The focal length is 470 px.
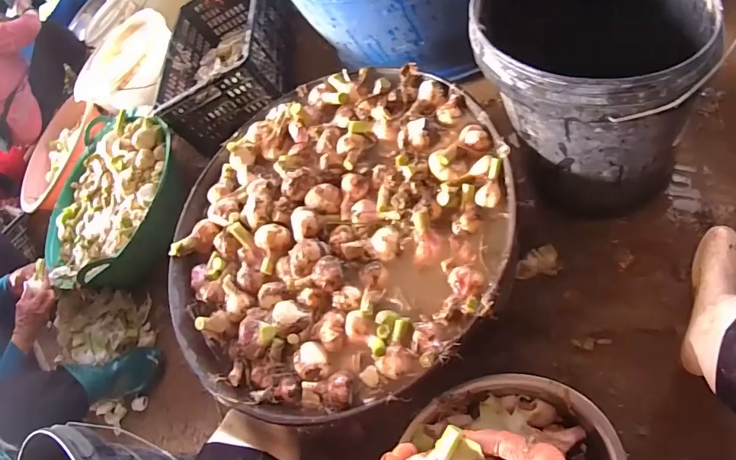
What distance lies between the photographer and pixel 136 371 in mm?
1004

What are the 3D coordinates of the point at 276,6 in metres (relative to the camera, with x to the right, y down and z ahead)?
(-0.280, -0.615, 1.206)

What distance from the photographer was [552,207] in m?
0.782

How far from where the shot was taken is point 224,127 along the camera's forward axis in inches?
45.83

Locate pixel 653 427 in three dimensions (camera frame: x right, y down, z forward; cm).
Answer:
(41.1, 30.4, 56.6)

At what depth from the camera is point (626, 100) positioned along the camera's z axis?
421 millimetres

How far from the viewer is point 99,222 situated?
1.191m

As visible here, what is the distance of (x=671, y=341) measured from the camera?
1.981 feet

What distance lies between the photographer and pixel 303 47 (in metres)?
1.286

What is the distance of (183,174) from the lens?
4.079 ft

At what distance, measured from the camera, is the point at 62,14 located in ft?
7.667

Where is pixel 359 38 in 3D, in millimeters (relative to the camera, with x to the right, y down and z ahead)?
(-29, -374, 882)
